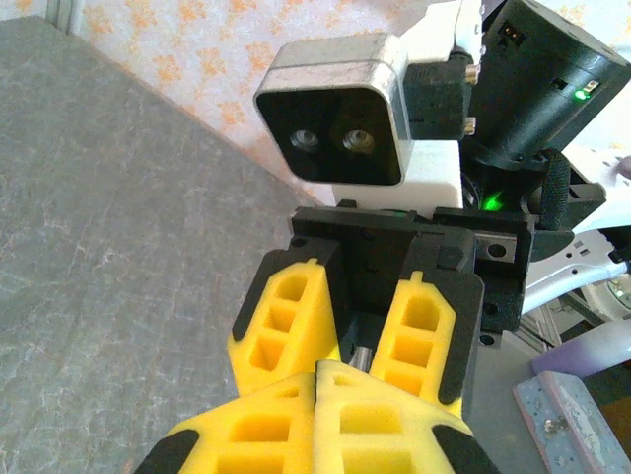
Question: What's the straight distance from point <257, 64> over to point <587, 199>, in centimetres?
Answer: Approximately 58.5cm.

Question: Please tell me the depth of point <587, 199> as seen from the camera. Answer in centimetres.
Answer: Approximately 24.6cm.

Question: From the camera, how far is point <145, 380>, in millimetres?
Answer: Approximately 396mm.

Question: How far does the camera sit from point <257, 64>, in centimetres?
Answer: Approximately 68.1cm.

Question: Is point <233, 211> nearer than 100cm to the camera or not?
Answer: Yes.

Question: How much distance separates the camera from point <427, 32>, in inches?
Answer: Approximately 4.3in.

